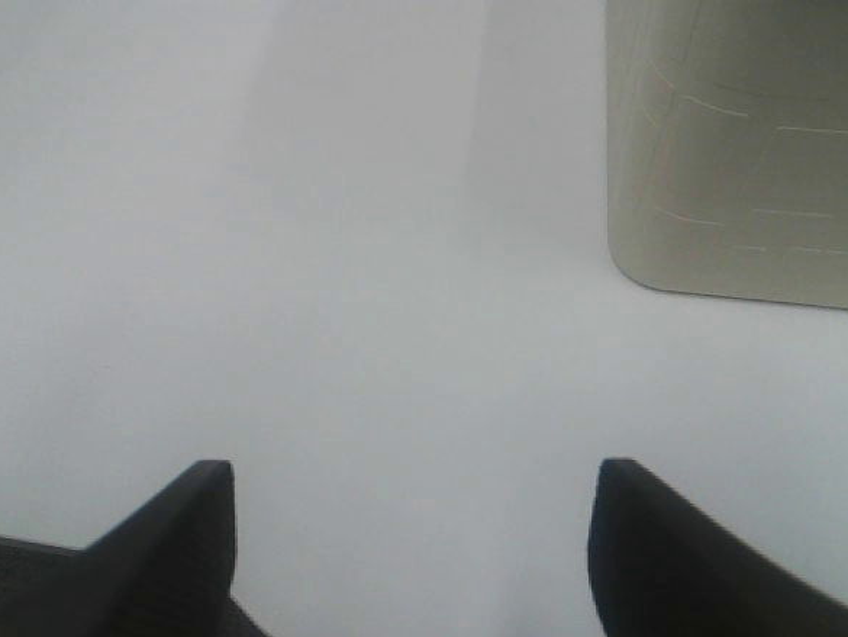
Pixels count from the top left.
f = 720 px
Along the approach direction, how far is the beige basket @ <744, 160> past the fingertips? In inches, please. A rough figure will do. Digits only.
8
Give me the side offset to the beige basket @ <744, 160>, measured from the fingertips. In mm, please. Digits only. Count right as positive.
142
